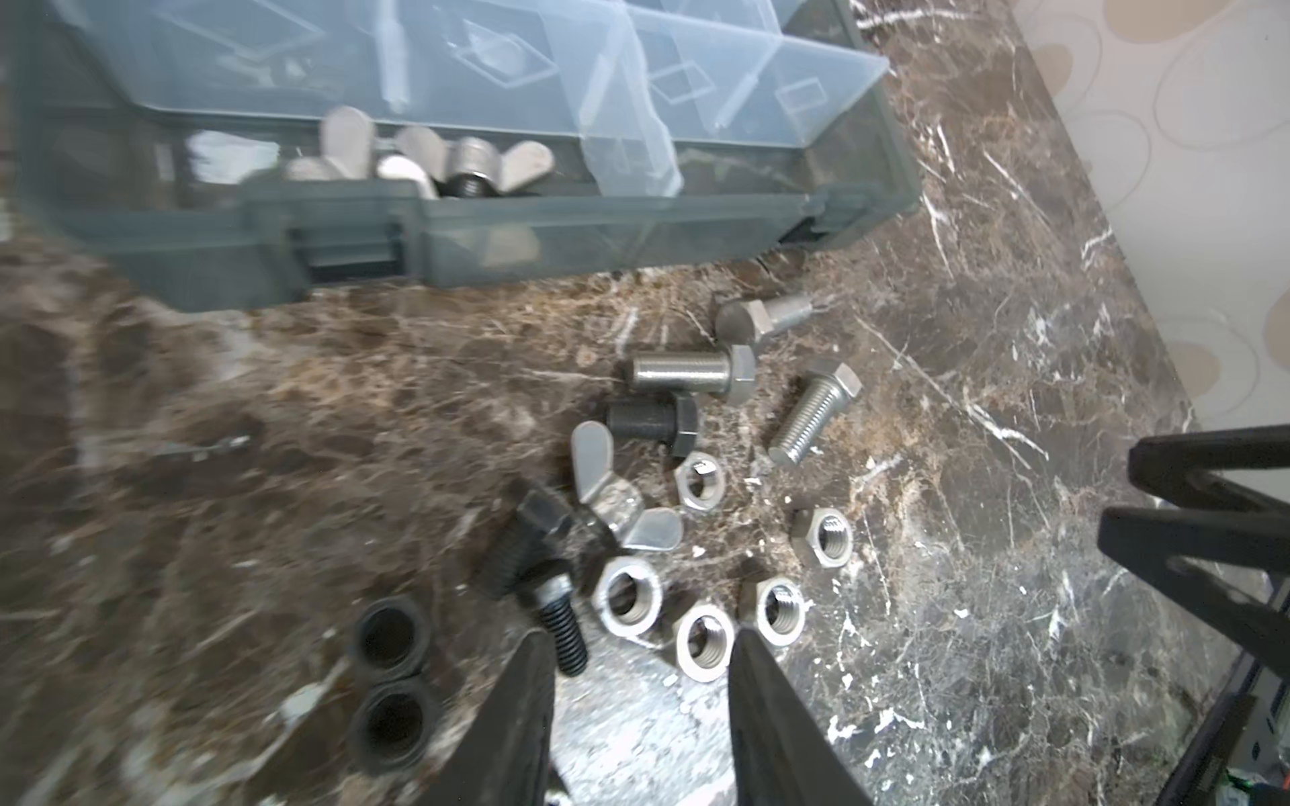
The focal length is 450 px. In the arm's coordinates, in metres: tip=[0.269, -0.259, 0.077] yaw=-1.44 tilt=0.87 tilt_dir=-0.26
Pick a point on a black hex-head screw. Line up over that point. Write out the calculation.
Black hex-head screw: at (638, 418)
Where the gripper would land: (568, 625)
Offset right in the image ≈ 0.022 m
Offset up in the image ≈ 0.065 m
Image right, in the arm's axes = (cos(yaw), sin(yaw)) = (cos(-1.44), sin(-1.44)) = (0.130, -0.991)
Image up, in the arm's axes = (-sin(yaw), cos(yaw)) = (0.991, 0.130)
Move = offset right · image right + offset up · image up = 0.022 · (0.130, -0.991) + 0.065 · (0.991, 0.130) = (0.067, -0.013) m
New position = tip + move = (0.269, -0.259) + (0.067, -0.013) = (0.336, -0.272) m
Distance to move = √(0.067² + (-0.013)²) = 0.068 m
Already lined up (within 0.02 m)? 0.068 ≥ 0.02, so no
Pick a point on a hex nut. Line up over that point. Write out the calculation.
Hex nut: at (822, 527)
Where the gripper would land: (568, 625)
Offset right in the image ≈ 0.115 m
Offset up in the image ≈ 0.030 m
Image right, in the arm's axes = (cos(yaw), sin(yaw)) = (cos(-1.44), sin(-1.44)) = (0.130, -0.991)
Image up, in the arm's axes = (-sin(yaw), cos(yaw)) = (0.991, 0.130)
Move = offset right · image right + offset up · image up = 0.115 · (0.130, -0.991) + 0.030 · (0.991, 0.130) = (0.045, -0.110) m
New position = tip + move = (0.269, -0.259) + (0.045, -0.110) = (0.314, -0.369) m
Distance to move = √(0.045² + (-0.110)²) = 0.119 m
Already lined up (within 0.02 m)? 0.119 ≥ 0.02, so no
